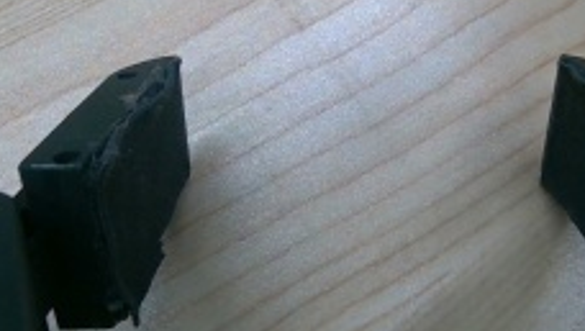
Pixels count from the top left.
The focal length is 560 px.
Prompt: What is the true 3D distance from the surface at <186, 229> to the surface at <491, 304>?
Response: 5.4 cm.

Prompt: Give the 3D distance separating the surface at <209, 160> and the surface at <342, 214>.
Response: 2.7 cm.

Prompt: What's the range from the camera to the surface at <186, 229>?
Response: 10.1 cm.

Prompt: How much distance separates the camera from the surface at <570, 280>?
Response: 9.4 cm.

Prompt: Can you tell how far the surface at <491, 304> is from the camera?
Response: 9.4 cm.

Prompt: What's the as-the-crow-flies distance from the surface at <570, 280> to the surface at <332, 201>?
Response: 4.3 cm.

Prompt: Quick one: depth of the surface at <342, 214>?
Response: 10.0 cm.

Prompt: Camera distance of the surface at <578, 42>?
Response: 11.0 cm.

